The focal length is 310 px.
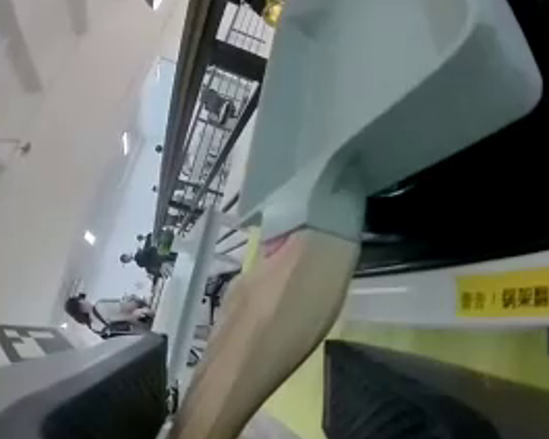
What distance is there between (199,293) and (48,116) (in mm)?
4327

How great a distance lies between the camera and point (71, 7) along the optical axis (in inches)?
148.43

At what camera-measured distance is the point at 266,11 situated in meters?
0.366

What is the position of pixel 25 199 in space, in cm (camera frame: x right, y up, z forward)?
(-341.4, 19.3, 353.8)

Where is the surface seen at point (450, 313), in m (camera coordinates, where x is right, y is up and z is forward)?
(0.063, -0.035, 0.105)

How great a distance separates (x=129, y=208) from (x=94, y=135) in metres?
1.366

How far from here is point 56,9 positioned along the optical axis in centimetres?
342.8

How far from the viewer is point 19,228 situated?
346.2 cm

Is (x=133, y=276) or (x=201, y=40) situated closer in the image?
(x=201, y=40)

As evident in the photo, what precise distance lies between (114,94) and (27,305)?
11.141 ft

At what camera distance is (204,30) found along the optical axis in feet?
1.964

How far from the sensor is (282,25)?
228 mm

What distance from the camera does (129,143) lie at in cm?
500.7

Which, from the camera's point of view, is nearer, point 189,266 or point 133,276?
point 189,266

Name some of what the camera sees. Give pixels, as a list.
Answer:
- handle (268, 326)

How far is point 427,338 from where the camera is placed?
0.613ft

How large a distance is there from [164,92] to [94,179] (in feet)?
7.706

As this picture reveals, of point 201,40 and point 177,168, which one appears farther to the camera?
point 177,168
